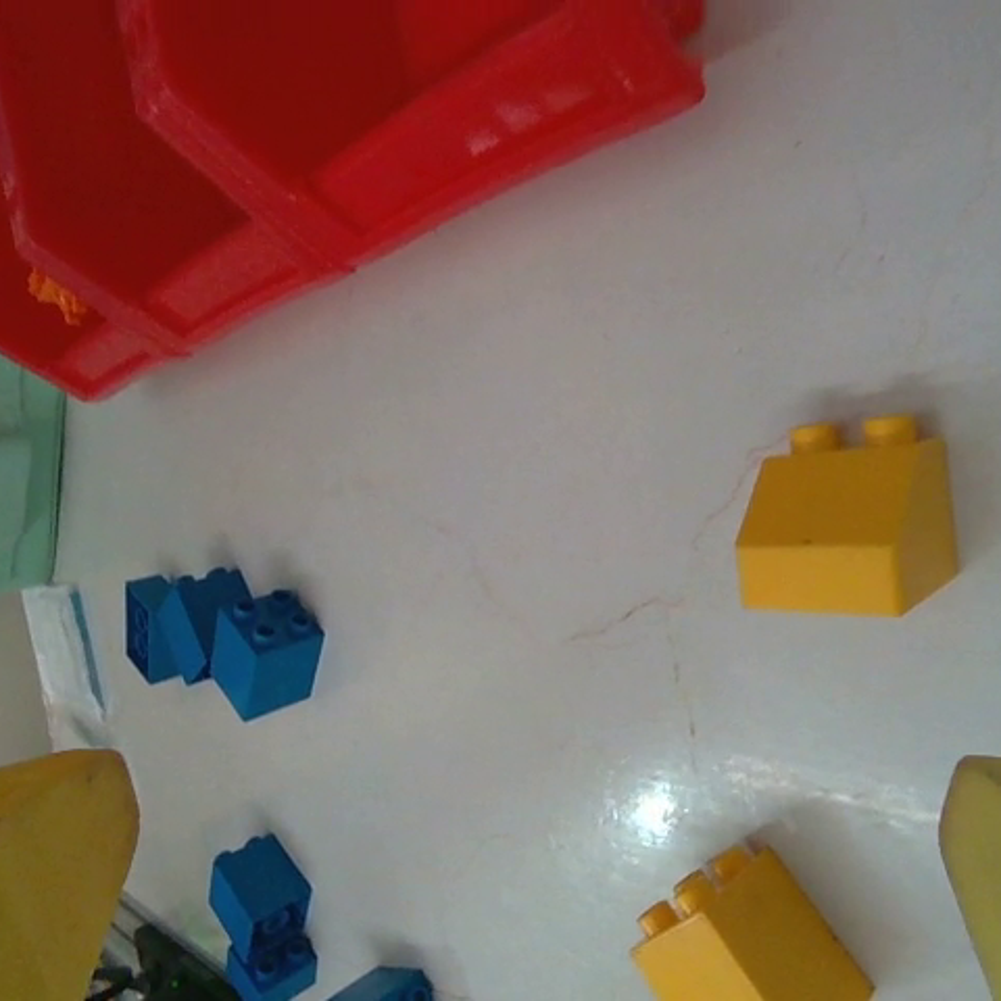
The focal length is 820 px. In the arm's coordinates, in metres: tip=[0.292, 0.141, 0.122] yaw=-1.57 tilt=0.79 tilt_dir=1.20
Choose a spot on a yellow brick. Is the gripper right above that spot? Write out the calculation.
Yellow brick: pixel (849, 526)
Spot straight below the gripper: (835, 621)
Error right in the image ≈ 0.001 m
Error up in the image ≈ 0.018 m
Image right, in the arm's axes = (cos(yaw), sin(yaw)) = (cos(-1.57), sin(-1.57)) = (0.001, -1.000)
Image up, in the arm's axes = (-sin(yaw), cos(yaw)) = (1.000, 0.001)
Move = error right * image right + error up * image up = 0.001 * (0.001, -1.000) + 0.018 * (1.000, 0.001) = (0.018, -0.001) m
Goal = tip + move = (0.292, 0.141) + (0.018, -0.001) = (0.310, 0.140) m
Distance to move = sqrt(0.018^2 + (-0.001)^2) = 0.018 m
Lined up (within 0.02 m)? 0.018 < 0.02, so yes
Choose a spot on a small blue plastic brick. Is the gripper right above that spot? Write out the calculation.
Small blue plastic brick: pixel (270, 641)
Spot straight below the gripper: (835, 621)
Error right in the image ≈ -0.227 m
Error up in the image ≈ -0.069 m
Image right, in the arm's axes = (cos(yaw), sin(yaw)) = (cos(-1.57), sin(-1.57)) = (0.001, -1.000)
Image up, in the arm's axes = (-sin(yaw), cos(yaw)) = (1.000, 0.001)
Move = error right * image right + error up * image up = -0.227 * (0.001, -1.000) + (-0.069) * (1.000, 0.001) = (-0.069, 0.227) m
Goal = tip + move = (0.292, 0.141) + (-0.069, 0.227) = (0.223, 0.368) m
Distance to move = sqrt((-0.069)^2 + 0.227^2) = 0.237 m
Lined up (within 0.02 m)? 0.237 >= 0.02, so no
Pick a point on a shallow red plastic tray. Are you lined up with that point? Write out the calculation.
Shallow red plastic tray: pixel (357, 103)
Spot straight below the gripper: (835, 621)
Error right in the image ≈ -0.152 m
Error up in the image ≈ 0.116 m
Image right, in the arm's axes = (cos(yaw), sin(yaw)) = (cos(-1.57), sin(-1.57)) = (0.001, -1.000)
Image up, in the arm's axes = (-sin(yaw), cos(yaw)) = (1.000, 0.001)
Move = error right * image right + error up * image up = -0.152 * (0.001, -1.000) + 0.116 * (1.000, 0.001) = (0.116, 0.152) m
Goal = tip + move = (0.292, 0.141) + (0.116, 0.152) = (0.408, 0.293) m
Distance to move = sqrt(0.116^2 + 0.152^2) = 0.191 m
Lined up (within 0.02 m)? 0.191 >= 0.02, so no
